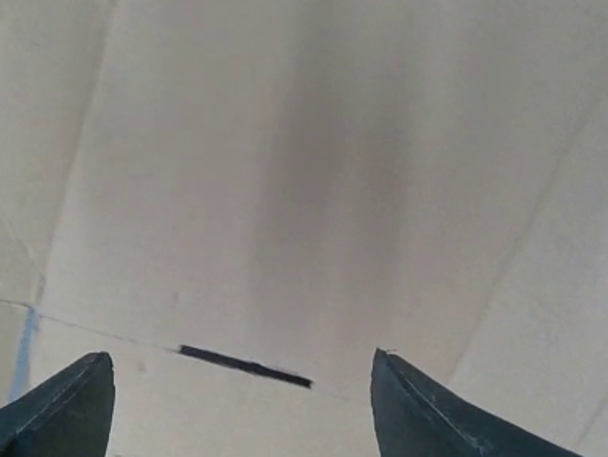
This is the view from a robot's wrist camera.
Query: need distance the surface at column 551, row 424 to the surface at column 32, row 407
Result: Around 247mm.
Query: Find the distance between the surface at column 179, row 30 and the camera.
Result: Roughly 297mm.
Query: Say the depth of the surface at column 596, row 49.
Result: Maybe 256mm.
